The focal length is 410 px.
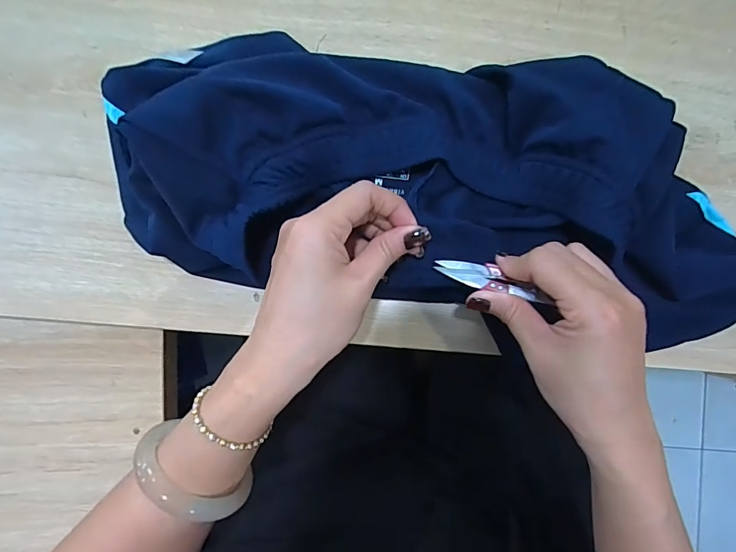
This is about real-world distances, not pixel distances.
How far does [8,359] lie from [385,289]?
34.1 cm

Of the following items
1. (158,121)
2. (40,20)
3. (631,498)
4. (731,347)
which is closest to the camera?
(631,498)

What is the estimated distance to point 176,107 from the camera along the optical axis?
28.5 cm

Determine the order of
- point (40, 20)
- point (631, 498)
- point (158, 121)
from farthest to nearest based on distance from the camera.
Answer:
point (40, 20) → point (158, 121) → point (631, 498)

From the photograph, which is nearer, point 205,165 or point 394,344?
point 205,165

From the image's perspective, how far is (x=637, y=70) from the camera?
0.330 meters

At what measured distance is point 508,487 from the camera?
336 mm

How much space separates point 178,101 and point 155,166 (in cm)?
4.5

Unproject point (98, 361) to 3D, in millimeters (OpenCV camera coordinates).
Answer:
(-231, 74, 383)

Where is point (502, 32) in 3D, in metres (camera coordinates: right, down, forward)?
(0.113, -0.202, 0.332)

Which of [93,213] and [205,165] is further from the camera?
[93,213]

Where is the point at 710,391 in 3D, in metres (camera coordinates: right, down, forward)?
(0.936, 0.316, 1.038)

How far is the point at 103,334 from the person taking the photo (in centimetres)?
38.0

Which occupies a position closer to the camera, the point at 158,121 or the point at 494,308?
the point at 494,308

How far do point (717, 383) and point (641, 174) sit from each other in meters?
1.131

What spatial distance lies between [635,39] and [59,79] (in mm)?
466

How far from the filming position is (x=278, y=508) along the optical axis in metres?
0.353

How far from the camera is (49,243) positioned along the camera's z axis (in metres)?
0.346

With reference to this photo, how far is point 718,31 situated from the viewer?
12.68 inches

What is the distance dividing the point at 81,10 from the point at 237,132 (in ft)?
0.612

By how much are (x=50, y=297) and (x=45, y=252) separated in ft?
0.114

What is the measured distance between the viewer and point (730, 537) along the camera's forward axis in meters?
1.031

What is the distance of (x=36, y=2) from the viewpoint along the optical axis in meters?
0.350
